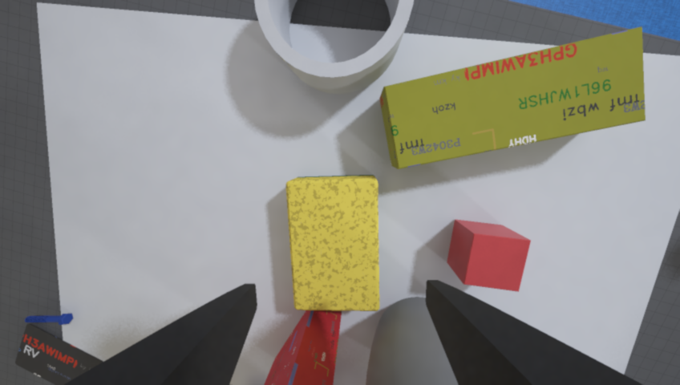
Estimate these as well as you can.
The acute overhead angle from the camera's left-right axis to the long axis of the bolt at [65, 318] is 4 deg.
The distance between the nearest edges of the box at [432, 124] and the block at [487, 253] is 5.2 cm.
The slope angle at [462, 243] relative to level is 90 deg.
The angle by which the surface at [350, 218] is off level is 0 deg.
